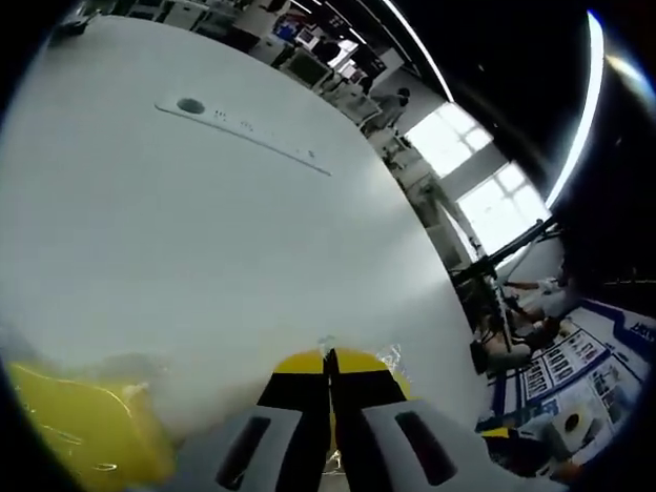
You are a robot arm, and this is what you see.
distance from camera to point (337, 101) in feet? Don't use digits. eight feet
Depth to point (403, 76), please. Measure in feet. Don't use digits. sixteen feet
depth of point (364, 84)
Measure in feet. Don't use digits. eight feet
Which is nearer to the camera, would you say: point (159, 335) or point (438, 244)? point (159, 335)
